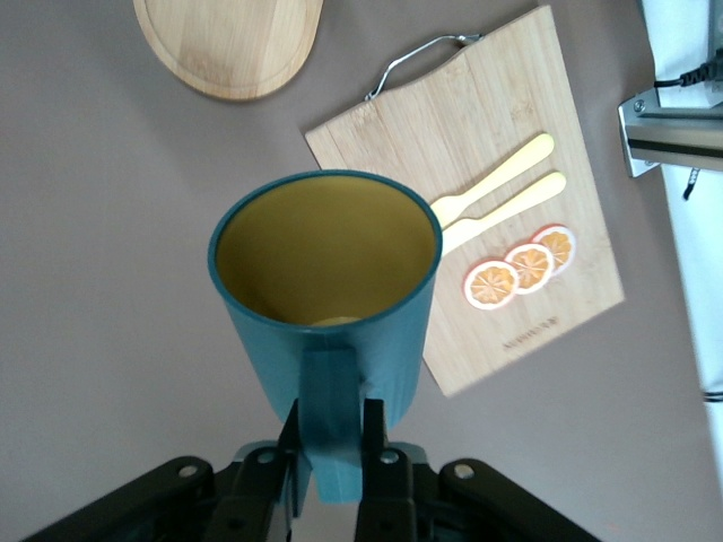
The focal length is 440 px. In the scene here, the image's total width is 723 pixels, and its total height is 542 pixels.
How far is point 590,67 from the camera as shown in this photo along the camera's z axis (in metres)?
0.413

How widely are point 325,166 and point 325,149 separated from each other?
15 mm

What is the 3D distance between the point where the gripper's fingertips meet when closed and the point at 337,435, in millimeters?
41

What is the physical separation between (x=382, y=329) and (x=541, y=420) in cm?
51.5

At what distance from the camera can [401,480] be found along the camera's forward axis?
0.350 feet

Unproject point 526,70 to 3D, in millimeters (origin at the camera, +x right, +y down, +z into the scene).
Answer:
(145, -184, 389)

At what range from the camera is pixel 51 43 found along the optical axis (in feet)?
1.077

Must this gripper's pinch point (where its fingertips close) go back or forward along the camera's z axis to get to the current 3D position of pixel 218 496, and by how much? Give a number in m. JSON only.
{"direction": "back", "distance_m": 0.056}

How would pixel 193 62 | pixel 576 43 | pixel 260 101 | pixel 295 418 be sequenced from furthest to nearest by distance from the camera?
pixel 576 43
pixel 260 101
pixel 193 62
pixel 295 418

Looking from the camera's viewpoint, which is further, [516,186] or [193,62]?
[516,186]

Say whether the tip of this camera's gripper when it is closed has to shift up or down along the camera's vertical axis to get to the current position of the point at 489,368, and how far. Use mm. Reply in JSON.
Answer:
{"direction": "down", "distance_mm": 46}

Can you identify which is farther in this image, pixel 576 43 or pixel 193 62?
pixel 576 43

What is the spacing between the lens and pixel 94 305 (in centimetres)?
40.7

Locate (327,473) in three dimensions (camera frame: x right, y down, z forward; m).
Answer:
(-0.012, 0.063, 0.139)

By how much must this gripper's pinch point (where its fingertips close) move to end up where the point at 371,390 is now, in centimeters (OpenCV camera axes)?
(1.3, -1.9, 0.0)

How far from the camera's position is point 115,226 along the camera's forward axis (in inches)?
15.15

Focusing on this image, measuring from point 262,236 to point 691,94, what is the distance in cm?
49.7

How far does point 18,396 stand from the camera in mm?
424

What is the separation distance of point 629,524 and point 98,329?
32.13 inches

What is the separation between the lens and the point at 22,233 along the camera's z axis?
37.2 centimetres

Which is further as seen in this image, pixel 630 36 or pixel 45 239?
pixel 630 36

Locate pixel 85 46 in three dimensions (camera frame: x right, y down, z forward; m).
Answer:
(-0.215, -0.176, 0.333)

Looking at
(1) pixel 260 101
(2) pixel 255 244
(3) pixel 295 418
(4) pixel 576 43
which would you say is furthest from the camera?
(4) pixel 576 43

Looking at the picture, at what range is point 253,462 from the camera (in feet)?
0.381

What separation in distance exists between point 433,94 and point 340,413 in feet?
1.078

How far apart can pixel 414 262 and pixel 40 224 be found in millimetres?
354

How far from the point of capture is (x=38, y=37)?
326 mm
